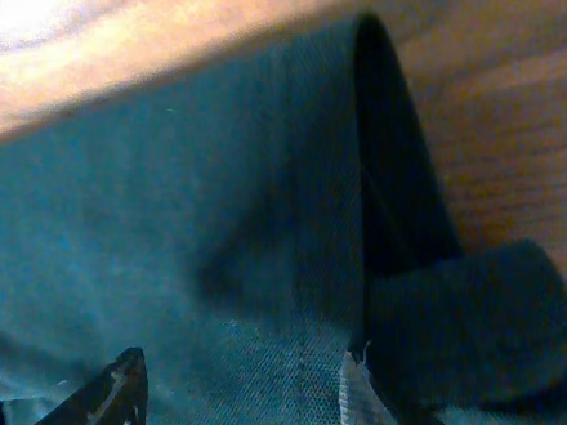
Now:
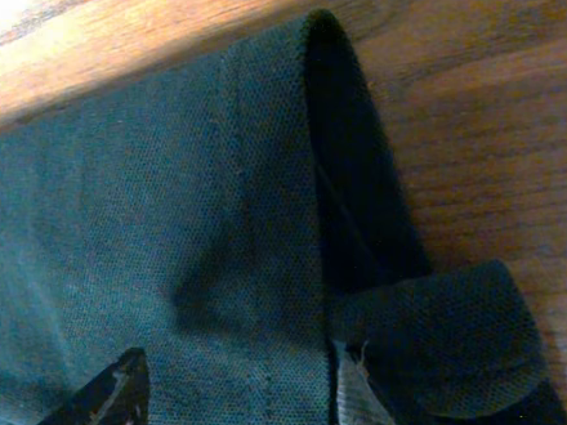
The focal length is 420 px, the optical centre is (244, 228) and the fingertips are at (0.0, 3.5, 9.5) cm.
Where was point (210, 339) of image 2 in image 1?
[247, 324]
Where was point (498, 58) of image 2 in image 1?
[533, 59]
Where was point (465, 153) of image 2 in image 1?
[500, 149]
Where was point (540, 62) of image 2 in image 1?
out of view
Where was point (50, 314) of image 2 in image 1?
[92, 296]
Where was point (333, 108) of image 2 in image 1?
[374, 107]
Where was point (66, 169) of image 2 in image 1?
[114, 158]
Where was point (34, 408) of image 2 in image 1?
[72, 387]
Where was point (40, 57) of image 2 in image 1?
[87, 54]
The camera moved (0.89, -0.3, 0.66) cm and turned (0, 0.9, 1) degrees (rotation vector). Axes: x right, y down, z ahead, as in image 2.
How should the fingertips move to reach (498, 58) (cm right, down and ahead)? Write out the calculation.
In image 1: (533, 59)
Lens distortion: small
With the camera's turn undone = (533, 59) rotated by (0, -0.9, -1) degrees = (520, 56)
Disparity in x = 520 − 498 = 22 px
Pixels from centre = 520 − 244 = 276 px
Depth = (focal length × move right − pixels from centre × move ahead) ÷ disparity = (420 × 0.89 − 276 × 0.66) ÷ 22 = (373.8 − 182.16) ÷ 22 = 191.64 ÷ 22 = 8.7 cm
Right of the camera = (x − centre x) × depth ÷ focal length = (498 − 244) × 8.7 ÷ 420 = 5.3 cm
Down from the camera = (y − centre y) × depth ÷ focal length = (58 − 228) × 8.7 ÷ 420 = -3.5 cm
From the fingertips = (right, down, depth) − fingertips = (5.3, -3.5, 8.7) − (0.0, 3.5, 9.5) = (5.3, -7.0, -0.8) cm
Would closing now pinch that exact spot? no
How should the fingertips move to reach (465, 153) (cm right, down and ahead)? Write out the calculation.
In image 1: (500, 149)
Lens distortion: small
With the camera's turn undone = (500, 149) rotated by (0, -0.9, -1) degrees = (490, 145)
Disparity in x = 490 − 465 = 25 px
Pixels from centre = 490 − 244 = 246 px
Depth = (focal length × move right − pixels from centre × move ahead) ÷ disparity = (420 × 0.89 − 246 × 0.66) ÷ 25 = (373.8 − 162.36) ÷ 25 = 211.44 ÷ 25 = 8.5 cm
Right of the camera = (x − centre x) × depth ÷ focal length = (465 − 244) × 8.5 ÷ 420 = 4.5 cm
Down from the camera = (y − centre y) × depth ÷ focal length = (153 − 228) × 8.5 ÷ 420 = -1.5 cm
From the fingertips = (right, down, depth) − fingertips = (4.5, -1.5, 8.5) − (0.0, 3.5, 9.5) = (4.5, -5.0, -1.0) cm
Would closing now pinch that exact spot? no
